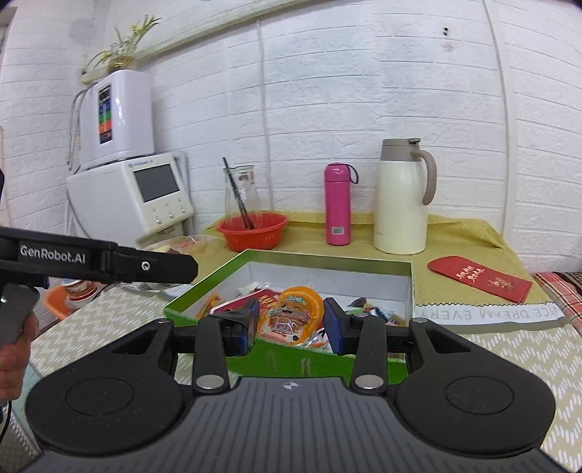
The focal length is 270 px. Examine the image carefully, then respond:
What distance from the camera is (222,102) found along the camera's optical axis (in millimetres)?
724

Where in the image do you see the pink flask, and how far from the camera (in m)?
[338, 204], 0.640 m

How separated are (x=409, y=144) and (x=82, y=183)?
3.151ft

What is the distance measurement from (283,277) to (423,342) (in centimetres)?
39.1

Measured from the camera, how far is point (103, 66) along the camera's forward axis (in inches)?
26.44

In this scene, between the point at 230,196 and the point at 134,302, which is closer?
the point at 134,302

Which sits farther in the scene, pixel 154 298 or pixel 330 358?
pixel 154 298

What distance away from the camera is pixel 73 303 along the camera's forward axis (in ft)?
1.952

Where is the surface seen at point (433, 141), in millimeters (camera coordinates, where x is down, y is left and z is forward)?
(-241, -357, 587)

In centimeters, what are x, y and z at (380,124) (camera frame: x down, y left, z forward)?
(-28.2, -22.5, 61.8)

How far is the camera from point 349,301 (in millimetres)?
406

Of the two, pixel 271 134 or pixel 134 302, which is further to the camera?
pixel 271 134

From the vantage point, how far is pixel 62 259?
0.083 m

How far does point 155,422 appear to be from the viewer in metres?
0.039

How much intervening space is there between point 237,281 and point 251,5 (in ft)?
2.418

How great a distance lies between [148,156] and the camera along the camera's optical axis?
27.51 inches

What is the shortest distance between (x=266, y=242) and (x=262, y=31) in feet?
1.996

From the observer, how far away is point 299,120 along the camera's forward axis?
678 millimetres
